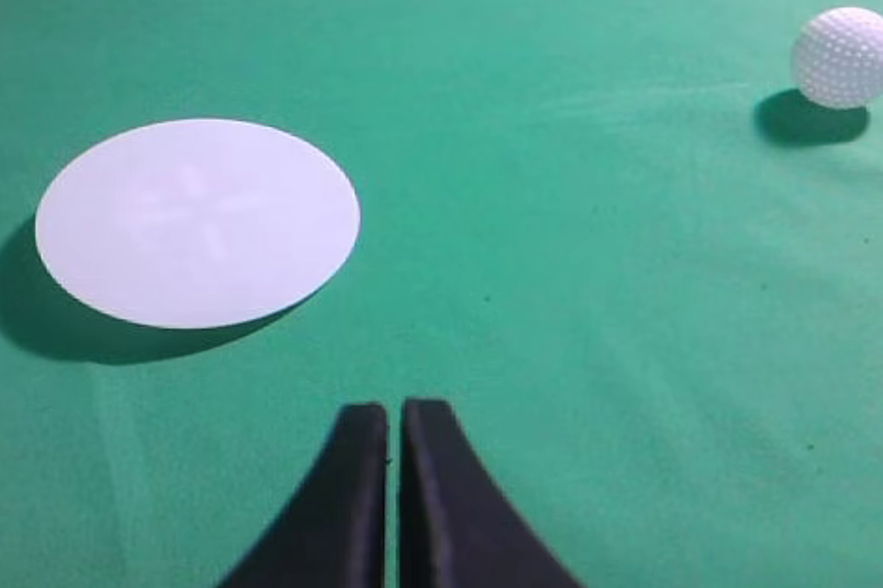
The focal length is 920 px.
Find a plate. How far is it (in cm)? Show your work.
Location: (196, 223)
Opposite edges: (36, 223), (359, 223)
Span in the image = 359 - 36 = 323 px
Actual span ≈ 11.8 cm
Distance = focal length × actual span / span in the image = 920 × 11.8 / 323 = 33.6 cm
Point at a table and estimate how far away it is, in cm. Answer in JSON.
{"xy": [568, 376], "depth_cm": 28.4}
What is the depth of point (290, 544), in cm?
8.3
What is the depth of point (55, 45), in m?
0.472
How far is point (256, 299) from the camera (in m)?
0.314
